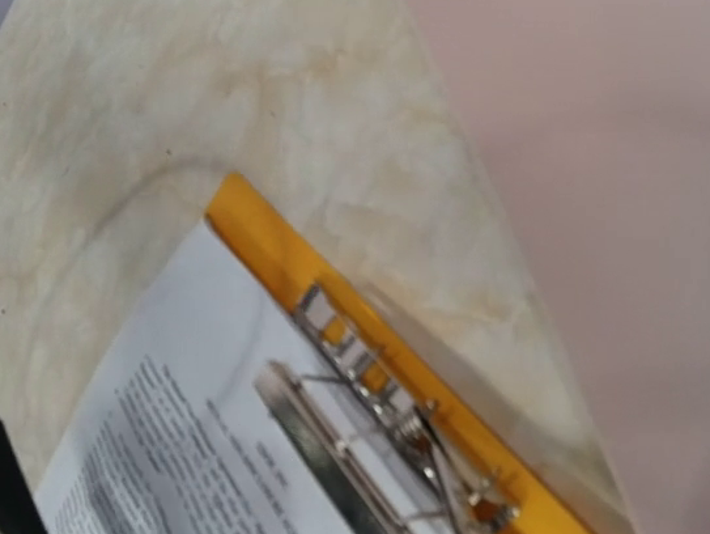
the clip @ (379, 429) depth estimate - 0.17 m.
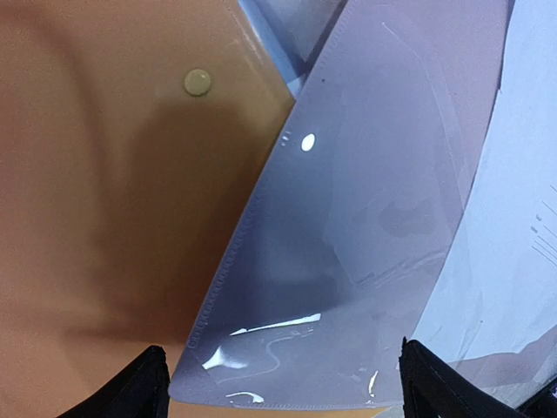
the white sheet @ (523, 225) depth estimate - 0.15 m.
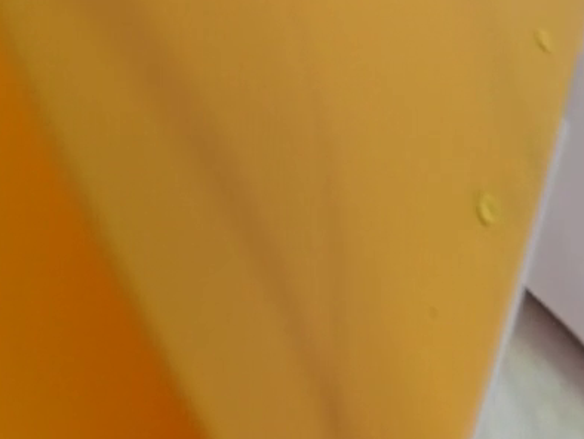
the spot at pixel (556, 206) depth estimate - 0.27 m.
